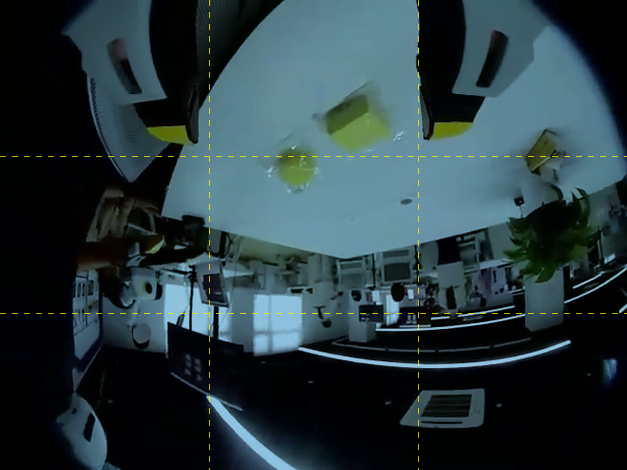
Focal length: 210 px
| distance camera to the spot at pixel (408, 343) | 216.2 inches |
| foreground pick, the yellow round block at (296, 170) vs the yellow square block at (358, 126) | the yellow square block |
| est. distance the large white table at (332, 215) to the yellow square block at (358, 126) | 17.7 inches |
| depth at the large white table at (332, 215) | 28.4 inches |
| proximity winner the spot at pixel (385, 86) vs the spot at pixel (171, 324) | the spot at pixel (385, 86) |
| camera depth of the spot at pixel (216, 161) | 16.3 inches |
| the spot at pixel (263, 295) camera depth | 202.6 inches |
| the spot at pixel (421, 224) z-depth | 30.9 inches |
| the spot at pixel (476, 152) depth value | 13.1 inches |
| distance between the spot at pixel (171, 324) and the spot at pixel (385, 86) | 53.7 inches |
